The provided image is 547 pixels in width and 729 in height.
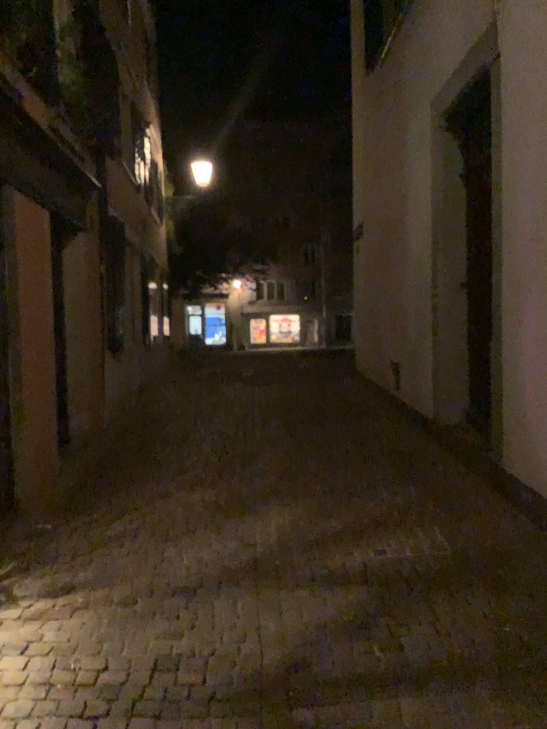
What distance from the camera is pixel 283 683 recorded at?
2388 millimetres

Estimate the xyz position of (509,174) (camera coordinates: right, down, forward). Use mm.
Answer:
(1512, -1218, 4071)

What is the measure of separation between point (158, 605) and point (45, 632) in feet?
1.63

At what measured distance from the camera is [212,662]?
8.28 ft

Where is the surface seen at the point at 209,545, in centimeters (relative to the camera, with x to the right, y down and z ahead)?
(-36, 103, 365)

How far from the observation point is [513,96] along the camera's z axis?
3927mm

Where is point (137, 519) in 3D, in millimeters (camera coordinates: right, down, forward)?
(-851, 971, 4046)

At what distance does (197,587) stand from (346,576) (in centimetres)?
74

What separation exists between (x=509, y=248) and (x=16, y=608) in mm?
3528

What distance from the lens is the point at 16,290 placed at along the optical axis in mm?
4081

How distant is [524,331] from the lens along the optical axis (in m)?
4.02

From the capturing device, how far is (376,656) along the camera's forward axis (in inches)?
99.2

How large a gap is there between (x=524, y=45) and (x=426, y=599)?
3.19 m

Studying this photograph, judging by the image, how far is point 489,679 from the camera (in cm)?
234

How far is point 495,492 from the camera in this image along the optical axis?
14.1 ft

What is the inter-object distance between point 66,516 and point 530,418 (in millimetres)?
2946

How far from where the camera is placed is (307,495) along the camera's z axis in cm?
449

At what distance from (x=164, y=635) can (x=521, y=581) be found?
168cm
